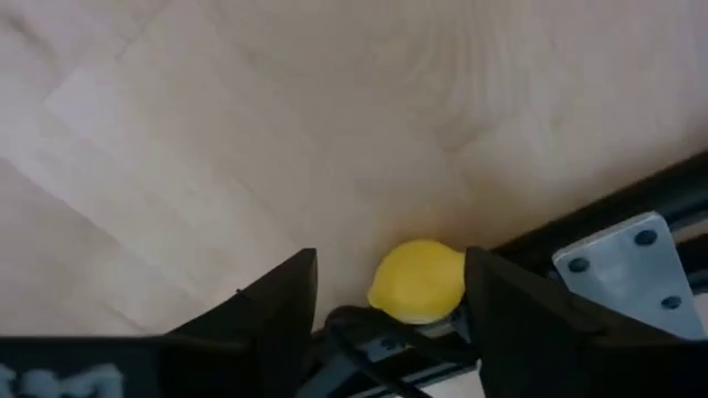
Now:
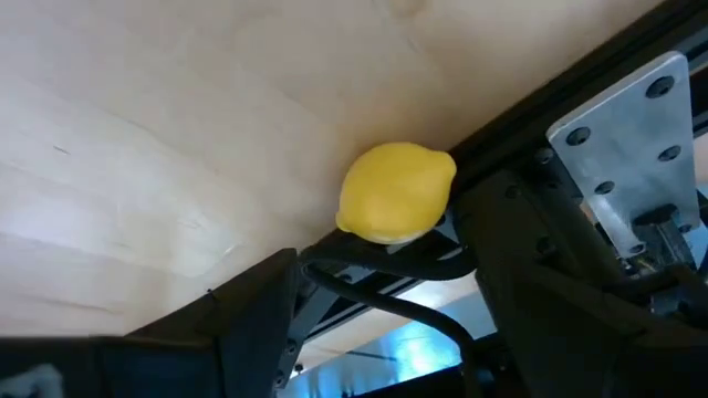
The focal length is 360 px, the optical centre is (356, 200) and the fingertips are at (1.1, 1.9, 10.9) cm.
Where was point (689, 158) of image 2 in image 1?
[693, 313]
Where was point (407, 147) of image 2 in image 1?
[436, 246]
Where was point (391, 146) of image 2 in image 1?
[422, 243]
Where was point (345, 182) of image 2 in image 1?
[383, 263]
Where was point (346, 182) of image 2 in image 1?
[384, 263]
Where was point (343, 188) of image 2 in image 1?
[379, 269]
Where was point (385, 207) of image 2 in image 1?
[410, 289]
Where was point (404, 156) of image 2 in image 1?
[433, 251]
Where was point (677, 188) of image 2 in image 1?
[687, 337]
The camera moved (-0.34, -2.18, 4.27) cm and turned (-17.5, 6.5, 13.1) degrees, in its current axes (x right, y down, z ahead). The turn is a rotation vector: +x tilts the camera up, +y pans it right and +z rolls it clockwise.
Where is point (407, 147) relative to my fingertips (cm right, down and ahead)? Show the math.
Match in image 1: (436, 246)
Lens distortion: small
Corrected for the turn = (436, 246) rotated by (17.5, -6.5, -13.1) degrees = (391, 121)
Parallax in y = 121 - 147 = -26 px
Pixels from centre = 121 - 200 = -79 px
Depth = (focal length * move down - pixels from centre * move ahead) / parallax = (360 * (-2.18) - (-79) * 4.27) / (-26) = (-784.8 - (-337.33)) / (-26) = -447.47 / (-26) = 17.2 cm
Right of the camera = (x - centre x) * depth / focal length = (407 - 356) * 17.2 / 360 = 2.4 cm
Down from the camera = (y - centre y) * depth / focal length = (147 - 200) * 17.2 / 360 = -2.5 cm
From the fingertips = (right, down, depth) - fingertips = (2.4, -2.5, 17.2) - (1.1, 1.9, 10.9) = (1.3, -4.4, 6.3) cm
Between the fingers? no
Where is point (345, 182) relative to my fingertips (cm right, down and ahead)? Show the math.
Match in image 1: (383, 263)
Lens distortion: small
Corrected for the turn = (383, 263) rotated by (17.5, -6.5, -13.1) degrees = (343, 150)
Parallax in y = 150 - 182 = -32 px
Pixels from centre = 150 - 200 = -50 px
Depth = (focal length * move down - pixels from centre * move ahead) / parallax = (360 * (-2.18) - (-50) * 4.27) / (-32) = (-784.8 - (-213.5)) / (-32) = -571.3 / (-32) = 17.9 cm
Right of the camera = (x - centre x) * depth / focal length = (345 - 356) * 17.9 / 360 = -0.5 cm
Down from the camera = (y - centre y) * depth / focal length = (182 - 200) * 17.9 / 360 = -0.9 cm
From the fingertips = (right, down, depth) - fingertips = (-0.5, -0.9, 17.9) - (1.1, 1.9, 10.9) = (-1.6, -2.8, 7.0) cm
Between the fingers? no
